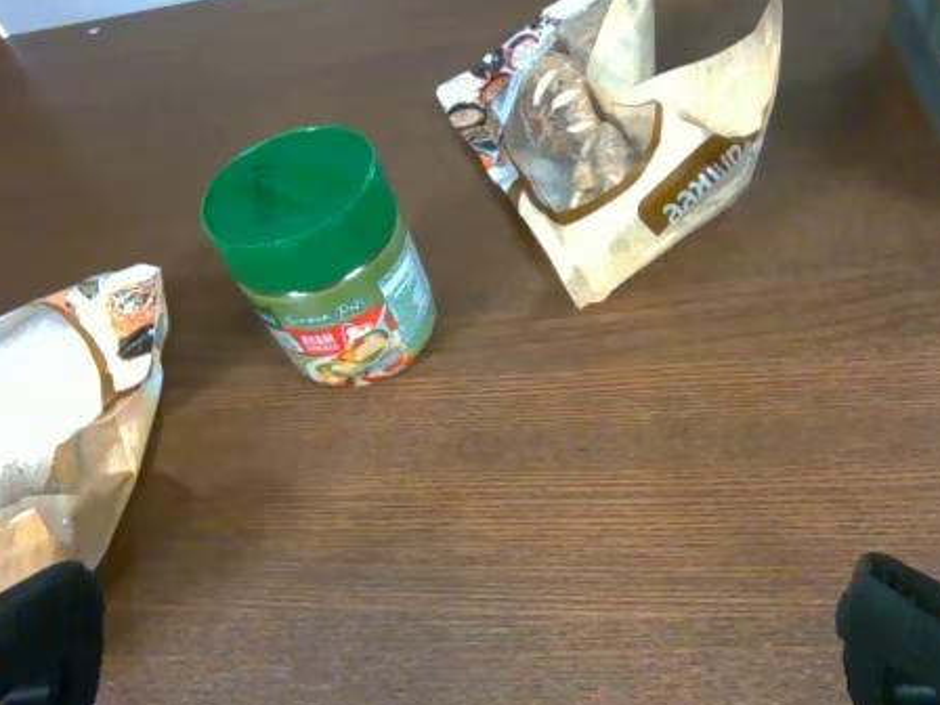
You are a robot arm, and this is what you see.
<question>Quick one: the green-lidded jar narrower than 11 centimeters? Write 1 for yes and 0 for no.</question>
<answer>1</answer>
<question>Horizontally in the photo, is the path from the green-lidded jar to the pale snack bag @ column 617, row 147 to the right or to the left?</question>
<answer>right</answer>
